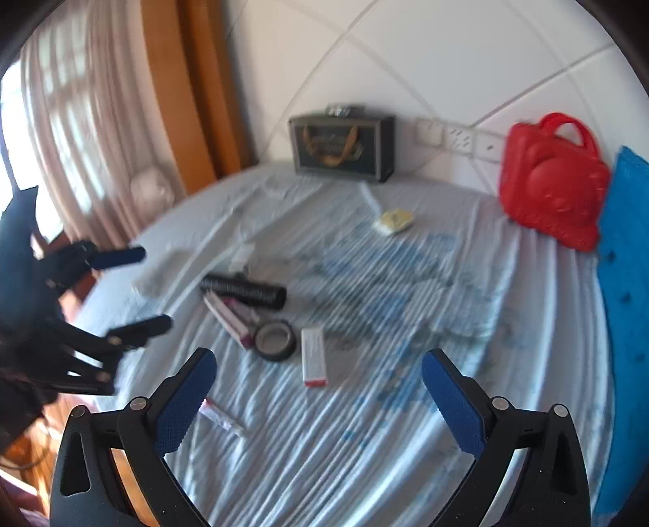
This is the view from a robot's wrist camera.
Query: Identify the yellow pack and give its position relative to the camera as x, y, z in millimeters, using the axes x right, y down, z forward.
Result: (142, -102, 448)
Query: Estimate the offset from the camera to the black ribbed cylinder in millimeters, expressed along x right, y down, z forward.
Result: (-110, 21, 350)
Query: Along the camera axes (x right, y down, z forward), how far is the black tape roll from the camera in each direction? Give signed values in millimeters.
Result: (-56, 83, 309)
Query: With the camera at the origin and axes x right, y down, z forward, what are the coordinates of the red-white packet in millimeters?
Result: (-112, 162, 237)
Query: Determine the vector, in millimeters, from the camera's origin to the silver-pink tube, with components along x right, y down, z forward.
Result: (-121, 60, 316)
